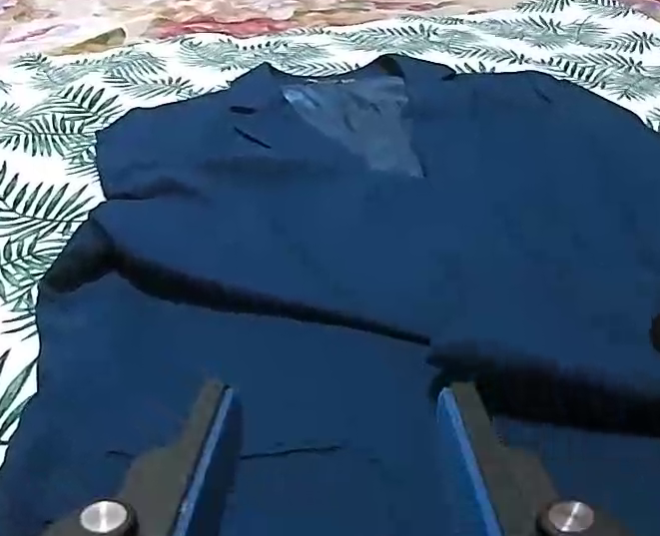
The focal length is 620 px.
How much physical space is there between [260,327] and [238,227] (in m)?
0.072

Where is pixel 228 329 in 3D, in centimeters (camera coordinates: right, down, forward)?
(-4.9, 3.0, 29.4)

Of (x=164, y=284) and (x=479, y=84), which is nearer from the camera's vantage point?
(x=164, y=284)

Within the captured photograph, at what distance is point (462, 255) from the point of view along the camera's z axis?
0.336m

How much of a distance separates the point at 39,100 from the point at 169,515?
0.642 m

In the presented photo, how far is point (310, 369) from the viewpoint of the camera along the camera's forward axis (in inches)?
10.60

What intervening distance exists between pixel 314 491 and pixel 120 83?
0.555m

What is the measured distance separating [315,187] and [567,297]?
0.594 feet

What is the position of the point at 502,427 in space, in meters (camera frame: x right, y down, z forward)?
(0.069, 0.064, 0.233)

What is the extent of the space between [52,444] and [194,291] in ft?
0.388

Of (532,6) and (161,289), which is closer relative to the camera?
(161,289)

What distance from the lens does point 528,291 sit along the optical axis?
0.301 m

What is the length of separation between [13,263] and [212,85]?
357mm

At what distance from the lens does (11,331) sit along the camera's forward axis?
299 millimetres

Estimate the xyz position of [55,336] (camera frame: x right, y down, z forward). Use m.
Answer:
(-0.139, 0.036, 0.289)

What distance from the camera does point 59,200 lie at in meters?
0.427

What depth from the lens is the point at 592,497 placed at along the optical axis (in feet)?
0.643

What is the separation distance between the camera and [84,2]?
1170mm

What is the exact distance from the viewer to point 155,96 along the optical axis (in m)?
0.609

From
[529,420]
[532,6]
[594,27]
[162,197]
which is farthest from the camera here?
[532,6]

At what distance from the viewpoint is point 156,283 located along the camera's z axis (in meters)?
0.321

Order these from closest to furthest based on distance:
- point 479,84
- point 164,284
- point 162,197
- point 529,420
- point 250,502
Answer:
point 250,502 → point 529,420 → point 164,284 → point 162,197 → point 479,84
